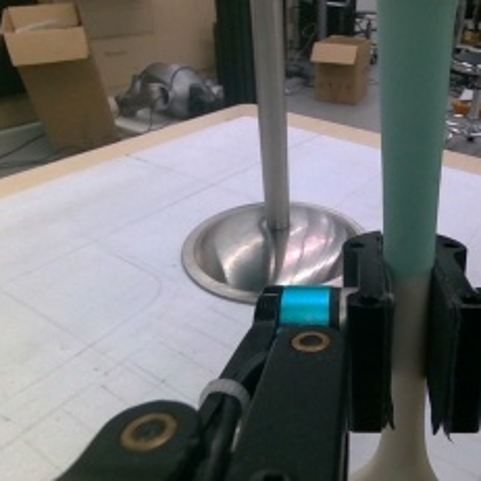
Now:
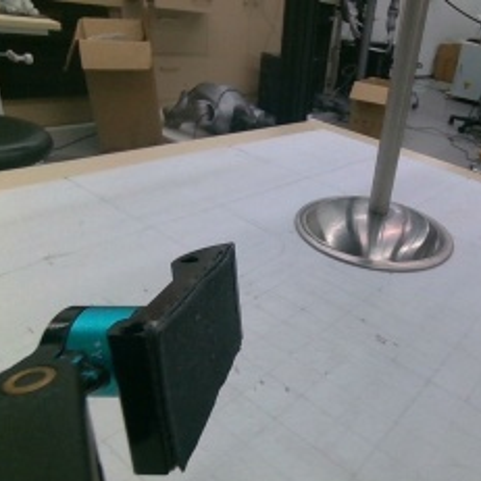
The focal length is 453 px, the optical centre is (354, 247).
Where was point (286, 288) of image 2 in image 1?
[148, 352]
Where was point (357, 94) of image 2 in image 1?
[318, 56]
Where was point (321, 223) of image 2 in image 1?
[216, 248]
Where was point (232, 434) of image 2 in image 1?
out of view
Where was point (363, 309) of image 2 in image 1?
hidden
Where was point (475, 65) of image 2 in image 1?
[441, 8]
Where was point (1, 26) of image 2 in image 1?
out of view
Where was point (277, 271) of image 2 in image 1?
[143, 328]
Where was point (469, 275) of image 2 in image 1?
hidden
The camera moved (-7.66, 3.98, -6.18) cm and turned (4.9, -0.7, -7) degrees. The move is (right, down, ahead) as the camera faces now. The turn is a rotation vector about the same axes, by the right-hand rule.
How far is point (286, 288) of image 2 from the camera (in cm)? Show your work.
Match in image 1: (148, 352)
Lens distortion: small
With the camera's turn undone = (148, 352) rotated by (-4.9, 0.7, 7) degrees = (137, 367)
Shift in x = 137 - 286 = -149 px
Pixels from centre = 137 - 354 = -217 px
Depth = (focal length * move right - pixels from centre * move ahead) / shift = (453 * (-7.66) - (-217) * (-6.18)) / (-149) = (-3469.98 - 1341.06) / (-149) = -4811.04 / (-149) = 32.3 cm
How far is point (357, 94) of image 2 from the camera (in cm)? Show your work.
Match in image 1: (318, 56)
Lens distortion: small
With the camera's turn undone = (318, 56) rotated by (-4.9, 0.7, 7) degrees = (345, 98)
Shift in x = 345 - 357 = -12 px
Pixels from centre = 345 - 354 = -9 px
Depth = (focal length * move right - pixels from centre * move ahead) / shift = (453 * (-7.66) - (-9) * (-6.18)) / (-12) = (-3469.98 - 55.62) / (-12) = -3525.6 / (-12) = 293.8 cm
